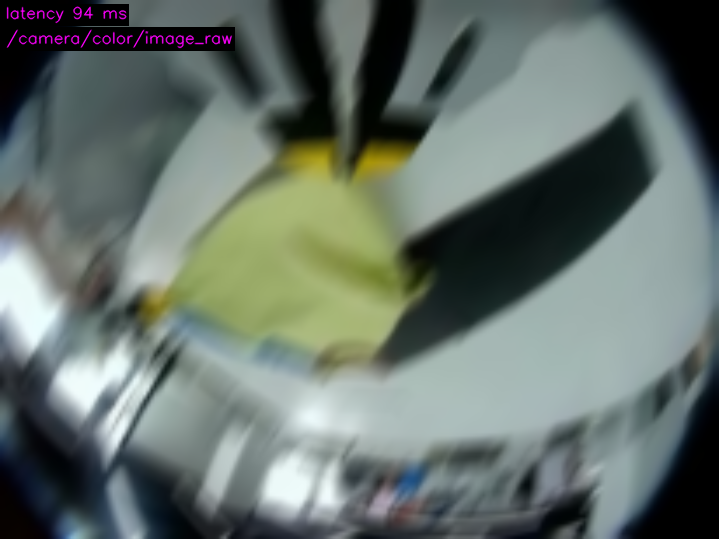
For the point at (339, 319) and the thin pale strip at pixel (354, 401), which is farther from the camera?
The thin pale strip at pixel (354, 401)
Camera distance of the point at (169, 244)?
Around 305 millimetres
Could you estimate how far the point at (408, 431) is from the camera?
Around 621 millimetres
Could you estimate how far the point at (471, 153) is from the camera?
Around 144 millimetres
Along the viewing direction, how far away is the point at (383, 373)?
Around 380 millimetres
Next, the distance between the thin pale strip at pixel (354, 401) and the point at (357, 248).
Around 452 millimetres
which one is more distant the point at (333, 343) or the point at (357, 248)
The point at (333, 343)
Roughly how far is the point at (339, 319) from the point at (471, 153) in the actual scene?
Around 241 millimetres
